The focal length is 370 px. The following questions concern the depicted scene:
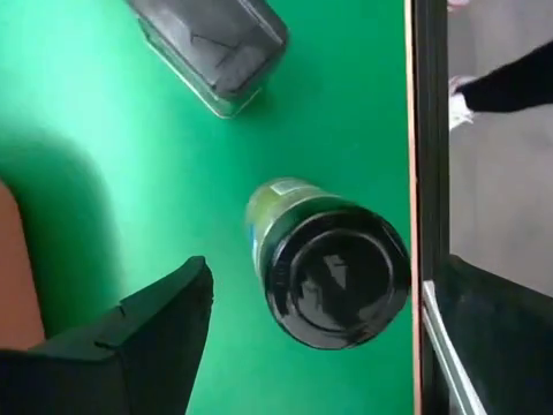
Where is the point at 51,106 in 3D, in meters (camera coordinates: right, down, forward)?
(-0.111, -0.050, 0.187)

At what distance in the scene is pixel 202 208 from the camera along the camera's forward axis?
0.674ft

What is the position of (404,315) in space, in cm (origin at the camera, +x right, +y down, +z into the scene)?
(8.2, 6.8, 23.3)

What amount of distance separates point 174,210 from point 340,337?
0.424ft

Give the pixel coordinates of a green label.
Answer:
[265,205]

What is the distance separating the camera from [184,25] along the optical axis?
0.109 metres

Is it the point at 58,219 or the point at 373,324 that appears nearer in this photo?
the point at 373,324

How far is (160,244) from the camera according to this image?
206 mm

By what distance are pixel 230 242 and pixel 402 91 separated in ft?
0.422

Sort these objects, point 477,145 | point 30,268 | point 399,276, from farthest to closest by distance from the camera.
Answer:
point 477,145, point 30,268, point 399,276

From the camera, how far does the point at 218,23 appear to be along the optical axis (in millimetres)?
110

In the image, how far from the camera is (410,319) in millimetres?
234

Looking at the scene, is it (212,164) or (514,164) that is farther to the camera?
(514,164)

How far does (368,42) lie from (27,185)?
0.193 metres

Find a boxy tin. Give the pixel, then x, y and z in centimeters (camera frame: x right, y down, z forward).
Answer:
[216, 46], at (-1.8, -4.7, 11.0)

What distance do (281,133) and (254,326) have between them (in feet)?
0.374

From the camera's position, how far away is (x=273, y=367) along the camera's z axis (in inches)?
9.00

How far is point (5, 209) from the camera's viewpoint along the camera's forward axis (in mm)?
169

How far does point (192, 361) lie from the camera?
0.087 meters
